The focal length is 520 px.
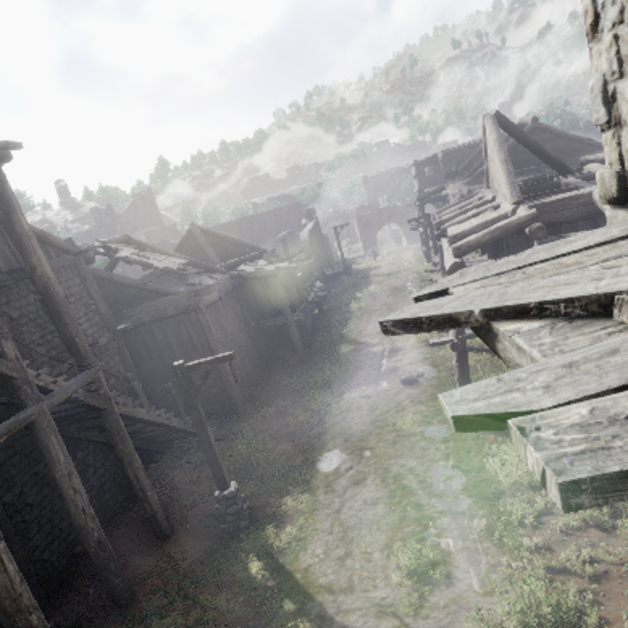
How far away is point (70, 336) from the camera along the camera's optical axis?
12.9m

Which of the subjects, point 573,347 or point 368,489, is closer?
point 573,347

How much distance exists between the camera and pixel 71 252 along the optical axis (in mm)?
17511

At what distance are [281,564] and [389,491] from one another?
3244 mm

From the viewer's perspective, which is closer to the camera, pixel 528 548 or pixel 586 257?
pixel 586 257

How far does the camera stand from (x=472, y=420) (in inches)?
89.6

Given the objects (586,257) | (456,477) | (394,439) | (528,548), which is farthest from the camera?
(394,439)

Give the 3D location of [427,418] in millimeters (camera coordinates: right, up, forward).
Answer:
(3647, -3372, 16422)

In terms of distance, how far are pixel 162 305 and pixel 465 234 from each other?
483 inches

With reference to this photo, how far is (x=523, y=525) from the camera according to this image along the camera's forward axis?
10.7 metres

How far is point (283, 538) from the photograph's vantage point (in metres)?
12.6

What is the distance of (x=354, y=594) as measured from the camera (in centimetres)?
994

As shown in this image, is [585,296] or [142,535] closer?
[585,296]

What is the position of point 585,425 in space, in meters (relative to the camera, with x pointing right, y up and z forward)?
(1.00, -0.41, 1.88)

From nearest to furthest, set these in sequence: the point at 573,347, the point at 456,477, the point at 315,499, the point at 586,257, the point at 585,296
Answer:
the point at 573,347
the point at 585,296
the point at 586,257
the point at 456,477
the point at 315,499

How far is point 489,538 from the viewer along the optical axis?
1044 cm

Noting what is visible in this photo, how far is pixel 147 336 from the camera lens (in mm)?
21677

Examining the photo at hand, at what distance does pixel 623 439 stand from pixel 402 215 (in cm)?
6602

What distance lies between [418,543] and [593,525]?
3.51 metres

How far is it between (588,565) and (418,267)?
109 ft

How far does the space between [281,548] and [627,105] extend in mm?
11294

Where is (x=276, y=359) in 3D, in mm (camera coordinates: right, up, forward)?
(-1943, -2444, 27720)

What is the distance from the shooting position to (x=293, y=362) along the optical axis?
1030 inches
